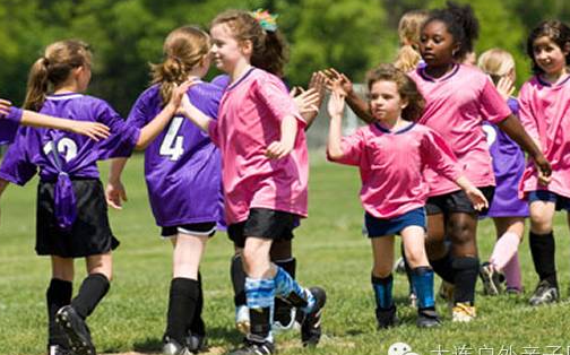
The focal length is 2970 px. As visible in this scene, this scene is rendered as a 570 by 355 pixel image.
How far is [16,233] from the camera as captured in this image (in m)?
44.2

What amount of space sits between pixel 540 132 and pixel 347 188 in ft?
145

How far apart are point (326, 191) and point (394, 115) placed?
44494 mm

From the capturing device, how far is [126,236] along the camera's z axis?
136 ft

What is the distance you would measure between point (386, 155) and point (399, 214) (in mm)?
349

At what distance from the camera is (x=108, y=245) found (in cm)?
1646

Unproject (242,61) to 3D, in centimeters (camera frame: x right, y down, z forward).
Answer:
(-23, -62, 1581)

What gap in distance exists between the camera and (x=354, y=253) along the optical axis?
32.8m

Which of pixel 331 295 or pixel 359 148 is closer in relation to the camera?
pixel 359 148

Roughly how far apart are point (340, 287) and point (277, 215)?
861 cm

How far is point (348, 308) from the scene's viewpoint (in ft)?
67.4

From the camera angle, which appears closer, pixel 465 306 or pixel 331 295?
pixel 465 306

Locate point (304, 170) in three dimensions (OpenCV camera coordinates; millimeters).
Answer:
(105, -39, 15775)

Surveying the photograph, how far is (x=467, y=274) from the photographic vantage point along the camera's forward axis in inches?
710

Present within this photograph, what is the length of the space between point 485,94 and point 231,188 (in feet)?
10.0

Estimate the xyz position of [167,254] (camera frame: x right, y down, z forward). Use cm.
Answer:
(-140, 93, 3555)

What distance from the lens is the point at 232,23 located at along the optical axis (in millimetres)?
15778

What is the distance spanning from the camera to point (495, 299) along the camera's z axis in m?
20.7

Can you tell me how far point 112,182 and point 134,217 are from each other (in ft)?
106

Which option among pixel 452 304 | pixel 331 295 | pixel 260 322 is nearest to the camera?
pixel 260 322

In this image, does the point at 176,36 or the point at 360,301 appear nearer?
the point at 176,36

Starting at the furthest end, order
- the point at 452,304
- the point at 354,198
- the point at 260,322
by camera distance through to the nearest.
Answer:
the point at 354,198, the point at 452,304, the point at 260,322

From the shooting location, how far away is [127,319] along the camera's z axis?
67.3ft
